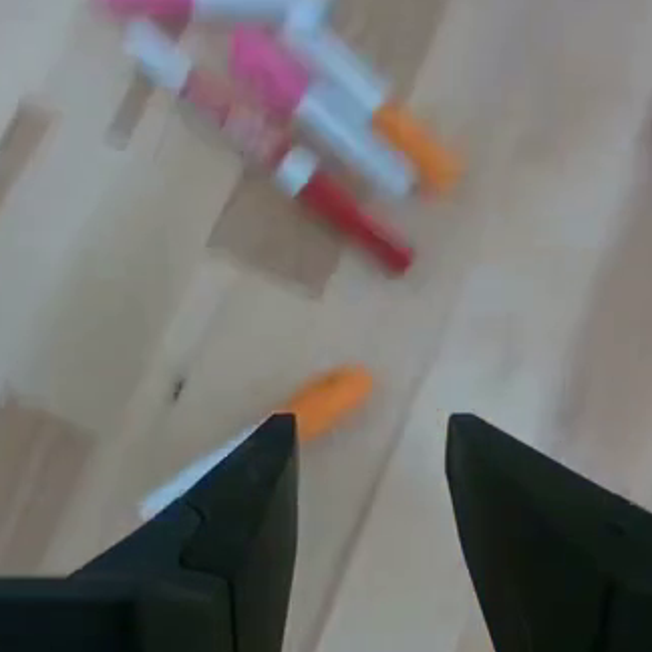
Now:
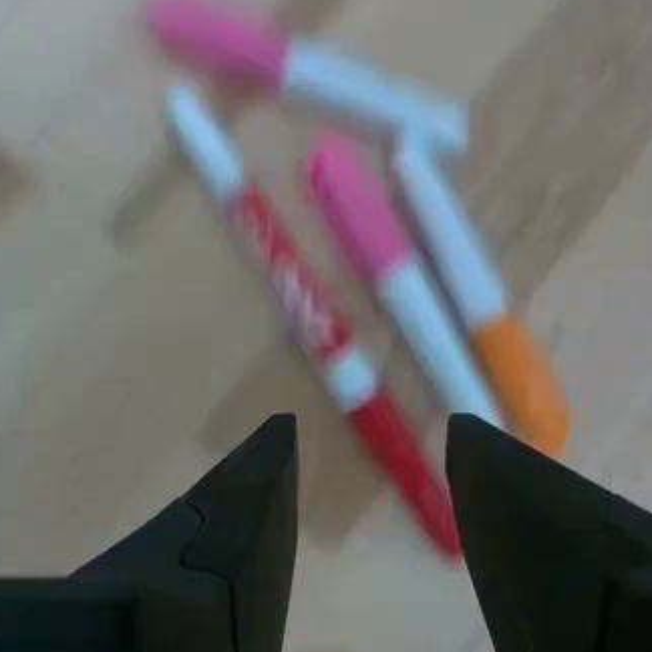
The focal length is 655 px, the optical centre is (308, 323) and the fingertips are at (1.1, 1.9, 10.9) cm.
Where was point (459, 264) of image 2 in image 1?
[349, 81]
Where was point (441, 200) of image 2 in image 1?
[324, 42]
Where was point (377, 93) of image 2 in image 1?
out of view
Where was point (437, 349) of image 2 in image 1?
[350, 139]
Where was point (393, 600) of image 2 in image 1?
[372, 320]
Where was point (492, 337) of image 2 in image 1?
[387, 120]
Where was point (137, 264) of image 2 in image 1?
[136, 156]
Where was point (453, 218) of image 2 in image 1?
[337, 53]
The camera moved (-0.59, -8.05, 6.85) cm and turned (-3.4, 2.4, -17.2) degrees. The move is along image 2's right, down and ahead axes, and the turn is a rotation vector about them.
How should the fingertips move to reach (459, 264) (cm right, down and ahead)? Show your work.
In image 1: (349, 81)
Lens distortion: small
Corrected for the turn = (349, 81) rotated by (3.4, -2.4, 17.2) degrees = (399, 57)
Disparity in y = 57 − 264 = -207 px
Pixels from centre = 57 − 323 = -266 px
Depth = (focal length × move down − pixels from centre × move ahead) ÷ disparity = (655 × (-8.05) − (-266) × 6.85) ÷ (-207) = (-5272.75 − (-1822.1)) ÷ (-207) = -3450.65 ÷ (-207) = 16.7 cm
Right of the camera = (x − centre x) × depth ÷ focal length = (459 − 308) × 16.7 ÷ 655 = 3.8 cm
Down from the camera = (y − centre y) × depth ÷ focal length = (264 − 323) × 16.7 ÷ 655 = -1.5 cm
Offset = (right, down, depth) − fingertips = (3.8, -1.5, 16.7) − (1.1, 1.9, 10.9) = (2.7, -3.4, 5.8) cm
Would closing now pinch that exact spot? no
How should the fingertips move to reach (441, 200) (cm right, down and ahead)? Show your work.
In image 1: (324, 42)
Lens distortion: small
Corrected for the turn = (324, 42) rotated by (3.4, -2.4, 17.2) degrees = (387, 10)
Disparity in y = 10 − 200 = -190 px
Pixels from centre = 10 − 323 = -313 px
Depth = (focal length × move down − pixels from centre × move ahead) ÷ disparity = (655 × (-8.05) − (-313) × 6.85) ÷ (-190) = (-5272.75 − (-2144.05)) ÷ (-190) = -3128.7 ÷ (-190) = 16.5 cm
Right of the camera = (x − centre x) × depth ÷ focal length = (441 − 308) × 16.5 ÷ 655 = 3.4 cm
Down from the camera = (y − centre y) × depth ÷ focal length = (200 − 323) × 16.5 ÷ 655 = -3.1 cm
Offset = (right, down, depth) − fingertips = (3.4, -3.1, 16.5) − (1.1, 1.9, 10.9) = (2.3, -5.0, 5.6) cm
Would closing now pinch that exact spot? no
